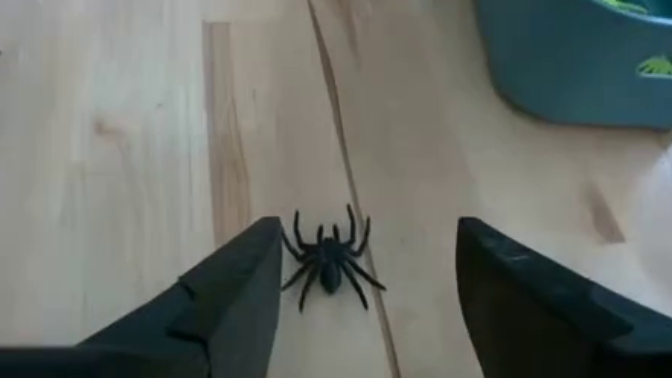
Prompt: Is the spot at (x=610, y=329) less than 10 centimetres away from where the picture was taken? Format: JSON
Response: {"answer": true}

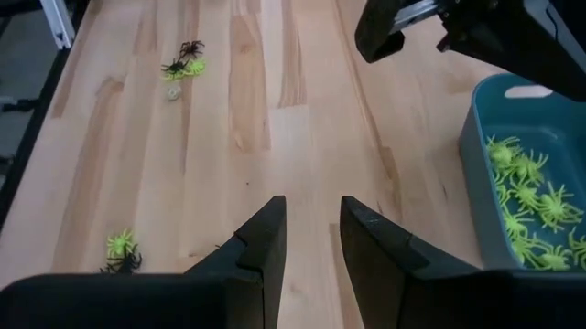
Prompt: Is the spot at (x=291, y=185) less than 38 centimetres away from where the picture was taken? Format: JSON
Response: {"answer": true}

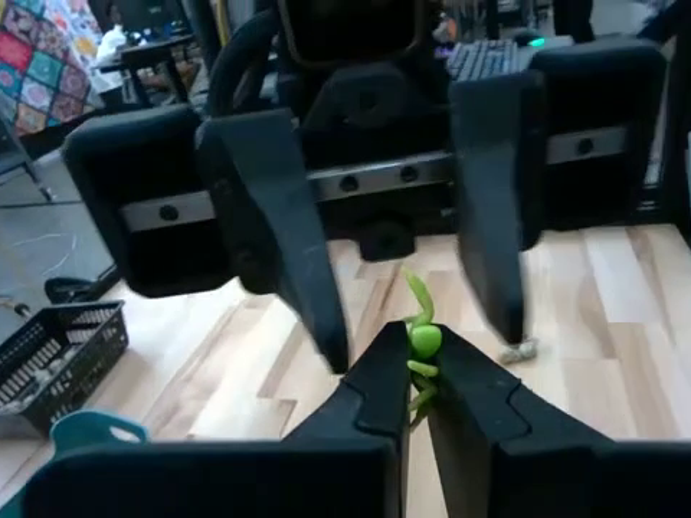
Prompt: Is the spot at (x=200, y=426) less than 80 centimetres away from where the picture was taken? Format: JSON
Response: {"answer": true}

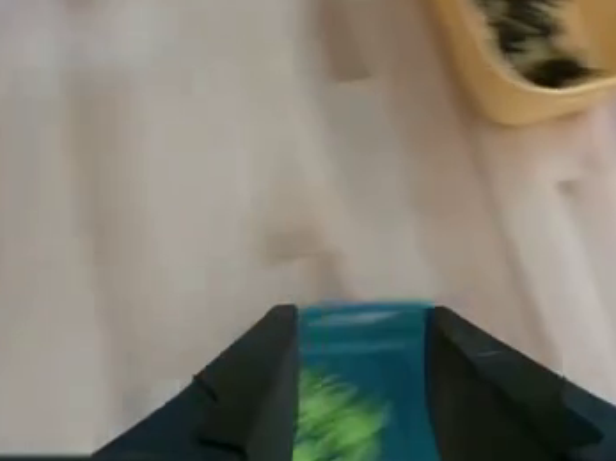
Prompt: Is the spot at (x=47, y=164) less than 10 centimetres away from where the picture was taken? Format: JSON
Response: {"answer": false}

